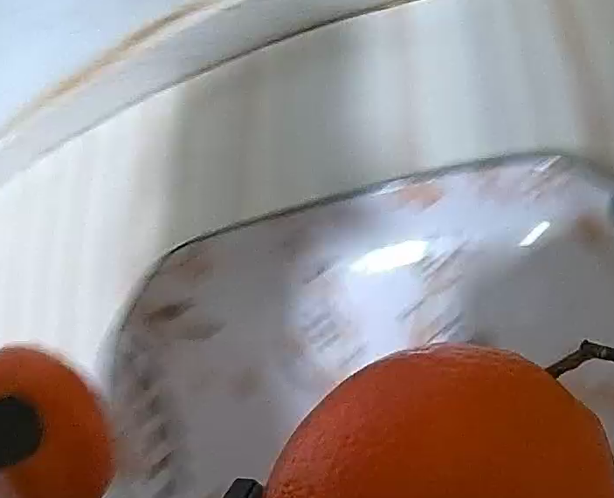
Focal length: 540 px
Seen from the camera, the surface at [266, 345] lies at a depth of 23 centimeters.
The surface at [136, 323] sits 24 centimeters from the camera.
The image puts the surface at [609, 419] at a depth of 15 centimeters.
Measured in 3D, the distance from the surface at [114, 123] to the surface at [25, 299] is 13 centimeters.
In this image, the depth of the surface at [25, 299] is roughly 35 centimeters.
Going straight from the surface at [609, 419] to the surface at [266, 345] covers 14 centimeters.
